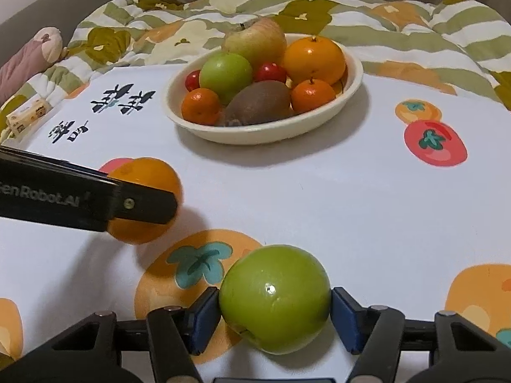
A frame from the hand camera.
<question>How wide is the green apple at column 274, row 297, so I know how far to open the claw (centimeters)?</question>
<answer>approximately 4.6 centimeters</answer>
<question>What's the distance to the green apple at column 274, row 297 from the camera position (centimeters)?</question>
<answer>approximately 11.8 centimeters</answer>
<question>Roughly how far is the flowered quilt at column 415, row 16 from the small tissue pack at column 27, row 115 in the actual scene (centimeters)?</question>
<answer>approximately 133.1 centimeters</answer>
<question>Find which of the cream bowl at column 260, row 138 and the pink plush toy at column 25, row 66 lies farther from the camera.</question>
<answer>the pink plush toy</answer>
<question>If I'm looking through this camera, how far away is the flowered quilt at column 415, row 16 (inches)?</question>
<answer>approximately 32.2 inches</answer>
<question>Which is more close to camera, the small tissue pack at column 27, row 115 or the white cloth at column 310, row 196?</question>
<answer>the white cloth</answer>
